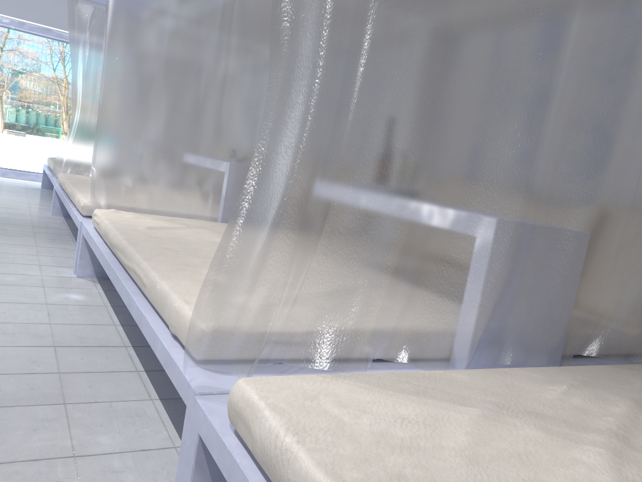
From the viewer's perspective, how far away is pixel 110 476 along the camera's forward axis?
4.31 feet

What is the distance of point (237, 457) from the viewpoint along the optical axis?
3.04 ft

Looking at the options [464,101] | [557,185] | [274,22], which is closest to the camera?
[274,22]

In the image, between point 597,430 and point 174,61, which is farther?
point 174,61

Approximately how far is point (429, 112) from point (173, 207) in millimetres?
2324

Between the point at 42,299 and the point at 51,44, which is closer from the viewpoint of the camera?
the point at 42,299

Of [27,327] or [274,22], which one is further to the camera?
[27,327]

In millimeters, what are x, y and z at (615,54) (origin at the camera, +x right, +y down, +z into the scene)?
(830, -525, 1565)

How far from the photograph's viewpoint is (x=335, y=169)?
1210 millimetres

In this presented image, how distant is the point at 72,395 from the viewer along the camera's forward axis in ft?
5.50

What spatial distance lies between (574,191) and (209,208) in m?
2.22

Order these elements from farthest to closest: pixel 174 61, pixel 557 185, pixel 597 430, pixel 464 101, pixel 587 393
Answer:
pixel 174 61 → pixel 557 185 → pixel 464 101 → pixel 587 393 → pixel 597 430

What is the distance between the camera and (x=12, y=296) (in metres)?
2.50

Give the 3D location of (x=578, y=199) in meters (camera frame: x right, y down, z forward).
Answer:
(0.75, -0.12, 1.61)

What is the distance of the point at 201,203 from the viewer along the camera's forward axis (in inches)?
131

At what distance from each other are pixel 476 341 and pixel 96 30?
15.3 feet

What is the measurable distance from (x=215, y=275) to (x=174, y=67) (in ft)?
7.54

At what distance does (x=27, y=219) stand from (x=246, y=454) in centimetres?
424

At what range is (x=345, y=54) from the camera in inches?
45.2

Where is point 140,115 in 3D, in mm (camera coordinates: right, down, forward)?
(-999, -693, 3083)

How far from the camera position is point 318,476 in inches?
29.0

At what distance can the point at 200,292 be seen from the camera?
114cm

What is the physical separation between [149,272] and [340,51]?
97 cm
